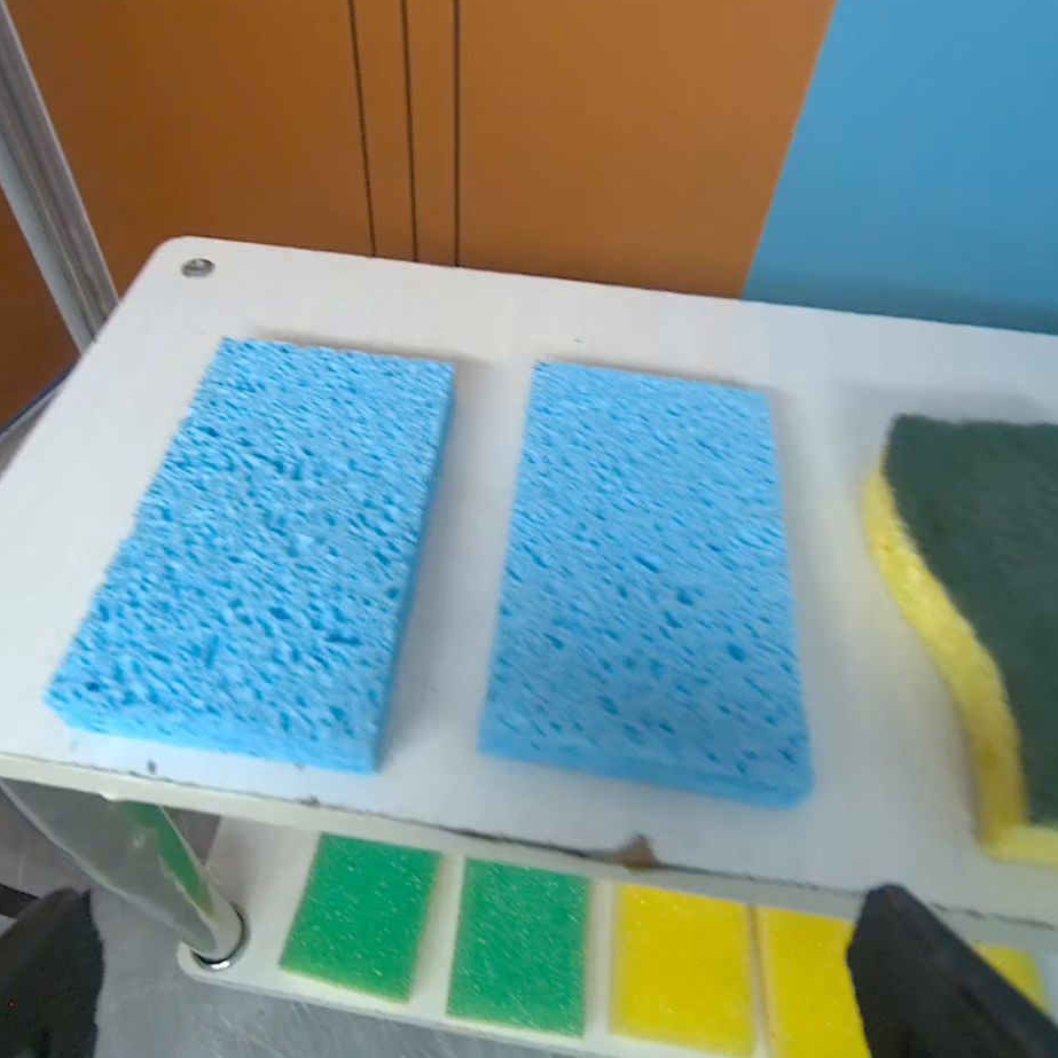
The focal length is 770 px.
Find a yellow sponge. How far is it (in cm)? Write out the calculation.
Location: (684, 993)
Opposite edges: (613, 966), (749, 975)
Span in pixels = sqrt((749 - 613)^2 + (975 - 966)^2) = 136 px
Physical span ≈ 6.9 cm
Distance = focal length * physical span / span in pixels = 770 * 6.9 / 136 = 39.1 cm
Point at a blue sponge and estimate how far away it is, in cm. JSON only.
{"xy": [233, 649], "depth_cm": 18.4}
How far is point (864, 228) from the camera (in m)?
0.433
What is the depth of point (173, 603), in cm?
19.2
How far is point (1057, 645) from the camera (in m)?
0.180
